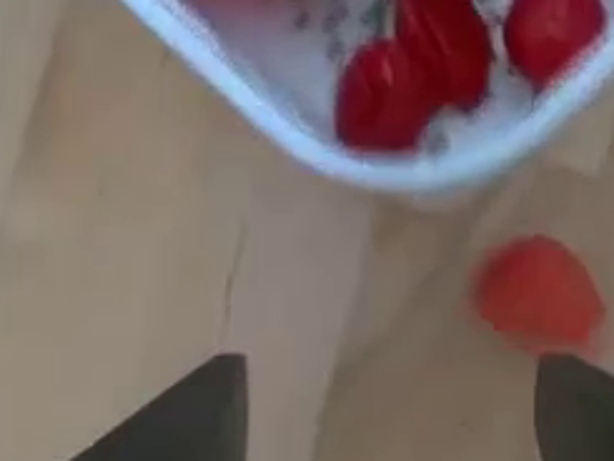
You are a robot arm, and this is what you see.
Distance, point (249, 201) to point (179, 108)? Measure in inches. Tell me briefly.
Point (249, 201) and point (179, 108) sit about 1 inch from each other.

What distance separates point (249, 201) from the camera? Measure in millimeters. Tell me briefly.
From where the picture was taken, point (249, 201) is about 196 millimeters away.

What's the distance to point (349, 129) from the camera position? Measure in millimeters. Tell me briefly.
In this image, the depth of point (349, 129) is roughly 172 millimeters.

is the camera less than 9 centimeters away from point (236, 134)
nope

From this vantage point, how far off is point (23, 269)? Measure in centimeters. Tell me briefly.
In camera coordinates, point (23, 269) has a depth of 21 centimeters.

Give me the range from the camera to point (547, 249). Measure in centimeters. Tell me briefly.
In camera coordinates, point (547, 249) has a depth of 18 centimeters.

